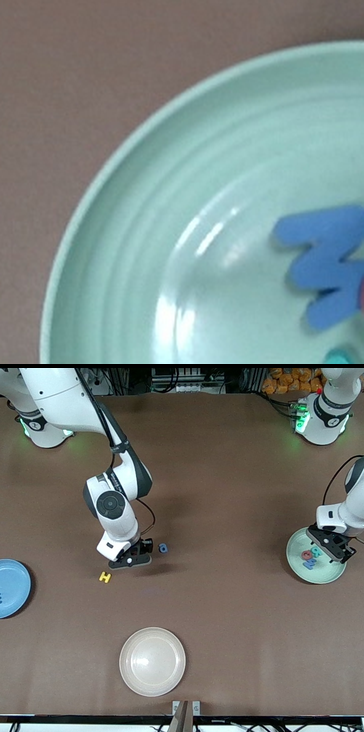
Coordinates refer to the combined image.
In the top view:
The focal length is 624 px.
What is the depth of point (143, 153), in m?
0.197
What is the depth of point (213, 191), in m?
0.211
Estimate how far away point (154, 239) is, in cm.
21.2
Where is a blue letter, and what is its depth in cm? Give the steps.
Position in the image: (324, 260)
Edges: (316, 210), (352, 313)
Apparent size = √((352 − 316)² + (313 − 210)²) = 109 px
Real size ≈ 3.6 cm
Depth = focal length × real size ÷ apparent size = 624 × 3.6 ÷ 109 = 20.6 cm
